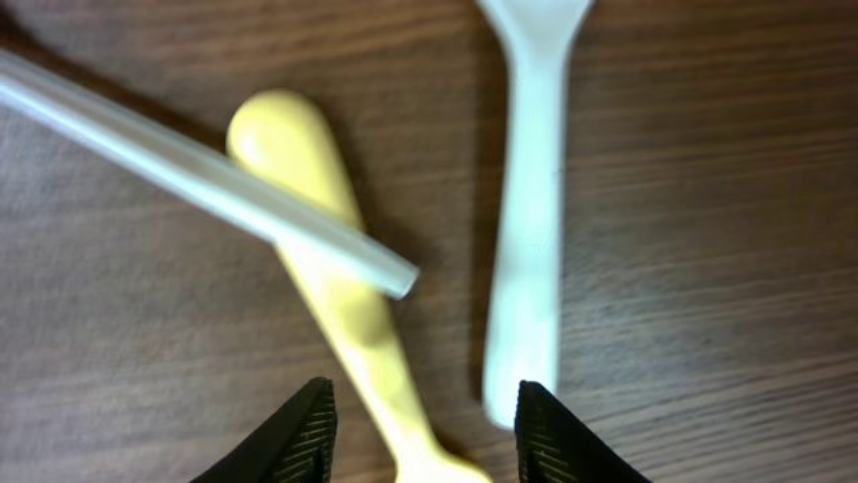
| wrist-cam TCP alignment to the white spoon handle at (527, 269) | 2.8 centimetres right and 1.4 centimetres up |
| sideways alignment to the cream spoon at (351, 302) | 1.8 centimetres left |
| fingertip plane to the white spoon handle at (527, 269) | 3.3 centimetres |
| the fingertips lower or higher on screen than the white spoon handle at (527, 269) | lower |
